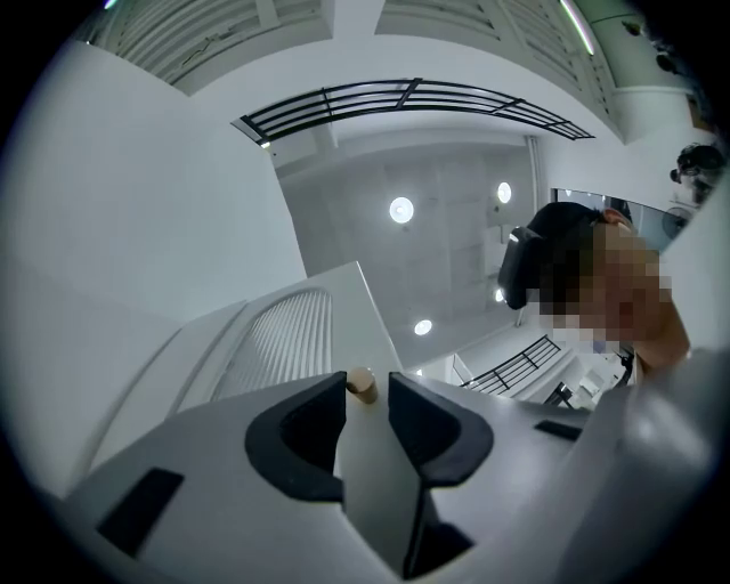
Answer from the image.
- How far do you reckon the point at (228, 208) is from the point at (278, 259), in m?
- 0.58 m
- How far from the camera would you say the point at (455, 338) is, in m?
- 5.76 m
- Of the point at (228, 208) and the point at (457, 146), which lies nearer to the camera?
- the point at (228, 208)
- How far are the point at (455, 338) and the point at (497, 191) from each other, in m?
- 5.06 m
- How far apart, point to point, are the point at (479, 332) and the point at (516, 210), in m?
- 4.43 m
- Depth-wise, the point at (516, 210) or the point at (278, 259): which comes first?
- the point at (278, 259)
